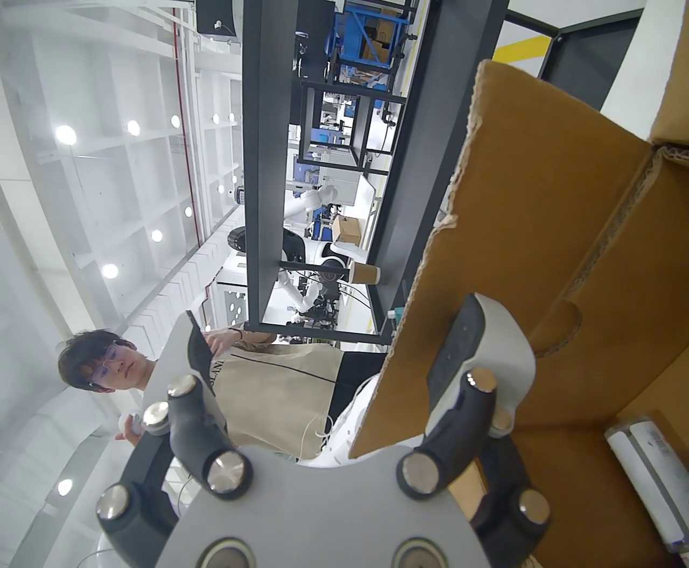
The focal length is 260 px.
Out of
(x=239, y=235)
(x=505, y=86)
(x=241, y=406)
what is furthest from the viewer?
(x=239, y=235)

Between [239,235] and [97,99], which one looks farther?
[97,99]

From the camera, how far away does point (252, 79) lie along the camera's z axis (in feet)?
1.25

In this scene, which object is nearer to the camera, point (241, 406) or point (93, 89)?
point (241, 406)

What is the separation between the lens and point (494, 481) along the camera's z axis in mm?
71

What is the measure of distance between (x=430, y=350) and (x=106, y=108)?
504.4 centimetres

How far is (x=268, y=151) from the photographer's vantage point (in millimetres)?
498

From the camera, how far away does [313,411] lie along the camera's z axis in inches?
28.49

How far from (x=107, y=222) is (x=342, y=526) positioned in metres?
5.12

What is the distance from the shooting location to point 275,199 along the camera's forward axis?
63.7cm

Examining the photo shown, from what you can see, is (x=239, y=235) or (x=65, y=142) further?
(x=65, y=142)

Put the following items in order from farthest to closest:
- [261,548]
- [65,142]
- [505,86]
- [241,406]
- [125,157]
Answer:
[125,157] > [65,142] > [241,406] > [505,86] > [261,548]

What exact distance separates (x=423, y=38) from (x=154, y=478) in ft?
2.63

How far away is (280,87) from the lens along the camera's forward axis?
516 millimetres

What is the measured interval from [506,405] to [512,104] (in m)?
0.10

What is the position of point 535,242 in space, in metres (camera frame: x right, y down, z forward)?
(0.083, -0.017, 0.105)

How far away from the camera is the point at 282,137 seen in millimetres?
600

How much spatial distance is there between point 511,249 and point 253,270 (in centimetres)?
50.1

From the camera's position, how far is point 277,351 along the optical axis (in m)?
0.86

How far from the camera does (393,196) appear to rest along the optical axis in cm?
69.5

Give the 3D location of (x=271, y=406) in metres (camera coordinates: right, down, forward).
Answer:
(-0.181, 0.342, 0.722)

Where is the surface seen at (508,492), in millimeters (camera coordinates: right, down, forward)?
(46, 56, 67)

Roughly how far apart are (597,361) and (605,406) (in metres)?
0.07
